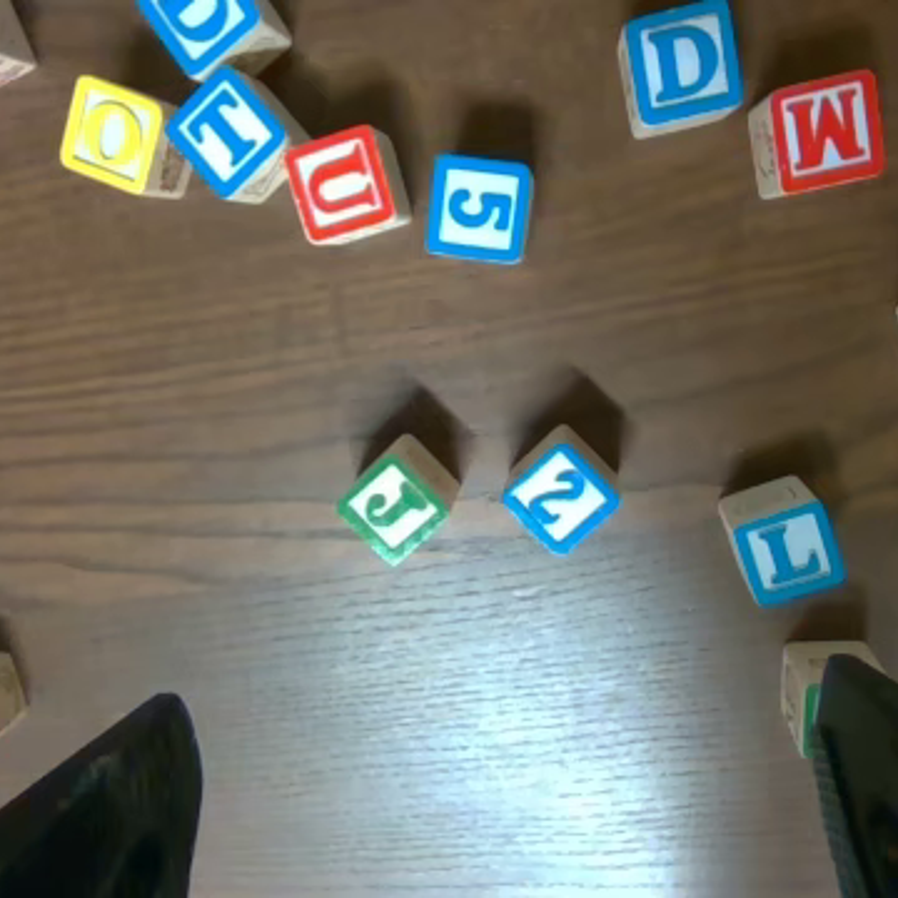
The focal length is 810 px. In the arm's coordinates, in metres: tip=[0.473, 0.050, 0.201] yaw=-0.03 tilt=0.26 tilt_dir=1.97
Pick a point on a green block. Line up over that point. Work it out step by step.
Green block: at (392, 507)
Spot straight below the gripper: (542, 447)
Offset right in the picture ≈ -0.050 m
Offset up in the picture ≈ -0.022 m
Picture right, in the arm's axes = (cos(yaw), sin(yaw)) = (cos(-0.03), sin(-0.03)) = (1.000, -0.030)
Picture up, in the arm's axes = (-sin(yaw), cos(yaw)) = (0.030, 1.000)
Move = offset right · picture right + offset up · picture up = -0.050 · (1.000, -0.030) + (-0.022) · (0.030, 1.000) = (-0.051, -0.020) m
Target = tip + move = (0.473, 0.050) + (-0.051, -0.020) = (0.422, 0.030) m
Length of the move = √((-0.051)² + (-0.020)²) = 0.055 m
Lined up before the move (within 0.02 m)? 0.055 ≥ 0.02, so no
